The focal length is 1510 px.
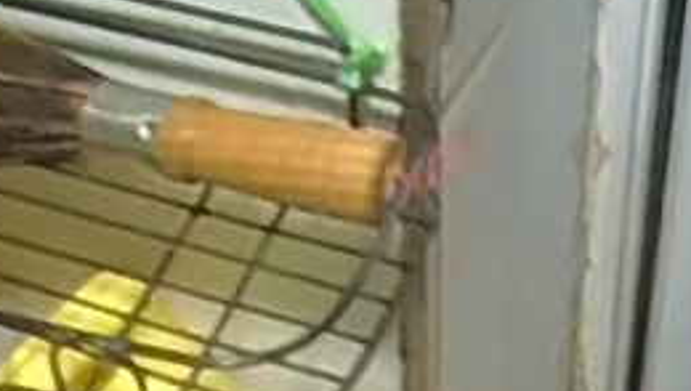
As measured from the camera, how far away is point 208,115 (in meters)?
0.481

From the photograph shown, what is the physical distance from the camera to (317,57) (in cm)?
51.3

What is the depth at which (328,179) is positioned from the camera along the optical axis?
18.11 inches

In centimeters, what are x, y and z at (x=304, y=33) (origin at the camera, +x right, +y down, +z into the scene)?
(-1.4, -5.5, 51.0)

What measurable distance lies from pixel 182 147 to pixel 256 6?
65 millimetres

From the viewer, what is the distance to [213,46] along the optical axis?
53.5 centimetres

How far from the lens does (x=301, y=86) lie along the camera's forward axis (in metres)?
0.527

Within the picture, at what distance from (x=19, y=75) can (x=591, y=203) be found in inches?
14.95

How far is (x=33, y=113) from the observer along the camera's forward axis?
500 mm

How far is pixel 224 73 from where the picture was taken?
0.542 meters

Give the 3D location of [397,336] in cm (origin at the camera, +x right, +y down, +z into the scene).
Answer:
(2.0, 5.5, 58.9)

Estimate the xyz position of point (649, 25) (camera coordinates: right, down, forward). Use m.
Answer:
(0.144, -0.081, 0.720)

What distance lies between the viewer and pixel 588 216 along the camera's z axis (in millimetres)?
804

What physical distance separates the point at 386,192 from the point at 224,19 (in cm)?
10.6

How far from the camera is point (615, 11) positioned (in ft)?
2.356
